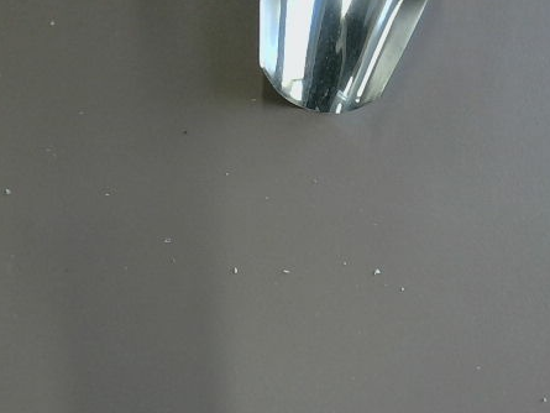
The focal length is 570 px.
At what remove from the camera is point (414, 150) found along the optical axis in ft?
1.059

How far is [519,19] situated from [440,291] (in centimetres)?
16.0

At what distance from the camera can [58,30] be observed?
32.7 centimetres

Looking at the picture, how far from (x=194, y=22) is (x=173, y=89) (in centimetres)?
3.9

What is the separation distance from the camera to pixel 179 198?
32.7cm

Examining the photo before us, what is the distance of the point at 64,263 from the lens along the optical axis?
329mm

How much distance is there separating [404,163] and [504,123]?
0.200 ft

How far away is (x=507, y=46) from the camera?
0.320 metres

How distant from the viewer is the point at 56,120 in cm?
32.8

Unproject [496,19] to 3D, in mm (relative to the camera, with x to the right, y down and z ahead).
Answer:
(124, -105, 320)

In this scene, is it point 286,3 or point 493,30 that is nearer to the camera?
point 286,3

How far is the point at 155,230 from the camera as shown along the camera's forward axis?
32.8 centimetres

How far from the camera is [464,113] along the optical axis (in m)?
0.322

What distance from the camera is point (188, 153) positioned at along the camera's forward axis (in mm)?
326

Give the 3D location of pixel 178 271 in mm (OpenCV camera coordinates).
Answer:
(-55, 37, 328)

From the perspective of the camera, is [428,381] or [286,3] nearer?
[286,3]

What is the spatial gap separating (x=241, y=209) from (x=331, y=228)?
0.172ft

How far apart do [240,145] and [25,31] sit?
138 mm

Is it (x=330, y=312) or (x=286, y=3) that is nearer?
(x=286, y=3)

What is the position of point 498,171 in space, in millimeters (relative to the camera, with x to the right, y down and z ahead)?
(127, -20, 322)

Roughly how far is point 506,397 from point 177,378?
189mm
